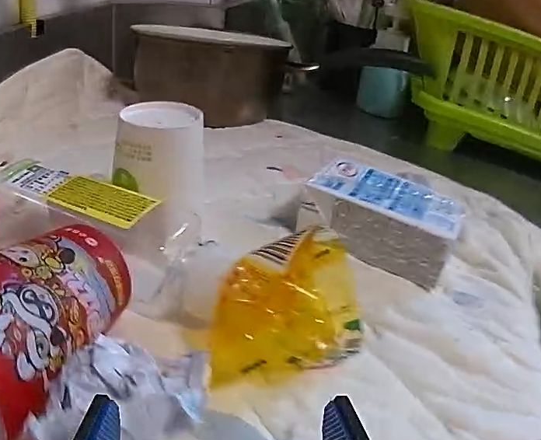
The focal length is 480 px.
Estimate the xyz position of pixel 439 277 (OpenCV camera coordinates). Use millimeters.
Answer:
(119, 37, 321)

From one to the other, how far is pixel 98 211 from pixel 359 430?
18.8cm

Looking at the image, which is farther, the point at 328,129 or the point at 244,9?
the point at 244,9

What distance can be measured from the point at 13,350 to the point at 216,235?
192 mm

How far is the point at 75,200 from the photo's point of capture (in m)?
0.247

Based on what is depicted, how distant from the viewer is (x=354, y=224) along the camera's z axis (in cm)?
31.4

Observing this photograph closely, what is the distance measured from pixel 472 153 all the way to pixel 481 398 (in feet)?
1.398

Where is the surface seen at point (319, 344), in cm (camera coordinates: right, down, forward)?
(2.4, 5.9, 22.2)

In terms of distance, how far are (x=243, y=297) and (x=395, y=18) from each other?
1.758ft

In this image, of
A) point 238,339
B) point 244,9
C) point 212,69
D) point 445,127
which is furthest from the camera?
point 244,9

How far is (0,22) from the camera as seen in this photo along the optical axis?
0.433 metres

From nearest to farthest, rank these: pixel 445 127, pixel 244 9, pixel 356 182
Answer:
pixel 356 182 → pixel 445 127 → pixel 244 9

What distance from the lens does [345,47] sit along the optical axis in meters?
0.689

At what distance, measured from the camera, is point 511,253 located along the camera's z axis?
36.3cm

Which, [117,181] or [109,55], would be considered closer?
[117,181]

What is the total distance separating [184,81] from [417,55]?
28.5cm

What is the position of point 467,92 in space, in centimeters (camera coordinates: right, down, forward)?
(23.9, -15.9, 53.5)

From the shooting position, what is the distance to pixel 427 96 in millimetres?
546

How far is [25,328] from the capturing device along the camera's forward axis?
0.157 m

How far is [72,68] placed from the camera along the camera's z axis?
53.0cm

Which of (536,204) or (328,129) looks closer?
(536,204)

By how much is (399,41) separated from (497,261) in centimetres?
37.8

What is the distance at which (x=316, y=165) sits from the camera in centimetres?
44.6
